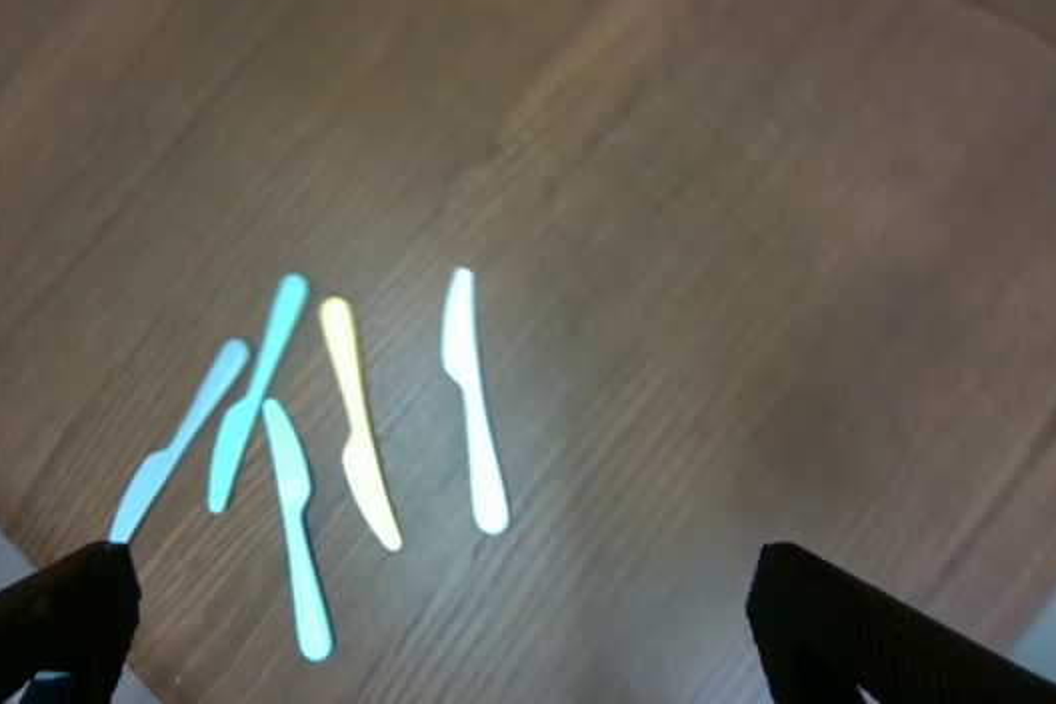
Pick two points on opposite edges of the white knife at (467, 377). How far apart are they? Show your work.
Physical size ~ 17.0 cm
Edges: (452, 277), (490, 532)
Size in pixels = sqrt((490 - 452)**2 + (532 - 277)**2) = 258 px
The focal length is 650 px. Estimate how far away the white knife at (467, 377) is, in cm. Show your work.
Depth = focal length * physical size / size in pixels = 650 * 17.0 / 258 = 42.8 cm
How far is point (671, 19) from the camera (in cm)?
44.7
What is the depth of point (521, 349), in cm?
43.1
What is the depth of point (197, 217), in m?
0.49
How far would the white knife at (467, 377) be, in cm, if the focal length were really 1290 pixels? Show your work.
Depth = focal length * physical size / size in pixels = 1290 * 17.0 / 258 = 85.0 cm
